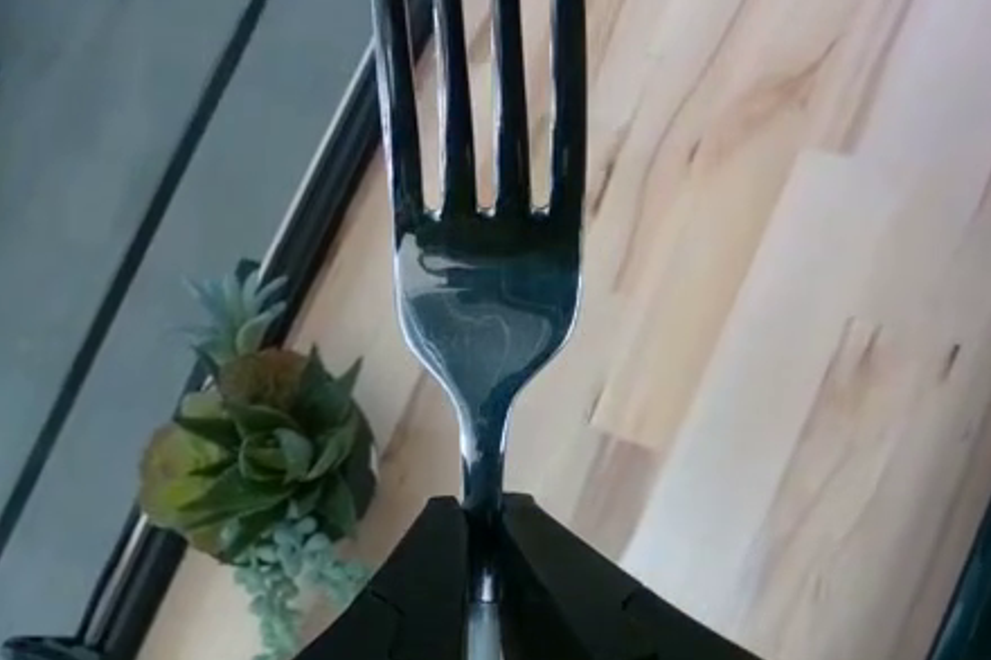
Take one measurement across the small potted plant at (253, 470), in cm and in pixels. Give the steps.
True size ≈ 10.9 cm
Edges: (140, 470), (372, 470)
Size in pixels = 372 - 140 = 232 px
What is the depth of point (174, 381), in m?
1.707
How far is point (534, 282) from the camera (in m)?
0.095
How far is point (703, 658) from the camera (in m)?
0.060
